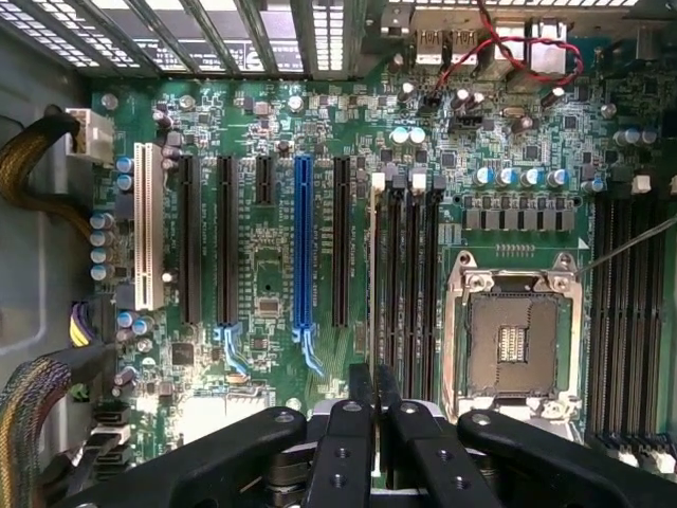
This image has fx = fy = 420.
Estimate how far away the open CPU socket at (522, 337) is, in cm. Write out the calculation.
True size ~ 7.6 cm
Edge pixels: (445, 336), (580, 339)
Size in the image = sqrt((580 - 445)**2 + (339 - 336)**2) = 135 px
Depth = focal length * true size / size in the image = 420 * 7.6 / 135 = 23.6 cm
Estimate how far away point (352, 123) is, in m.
0.223
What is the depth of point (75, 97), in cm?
21.5
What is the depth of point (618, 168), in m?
0.221
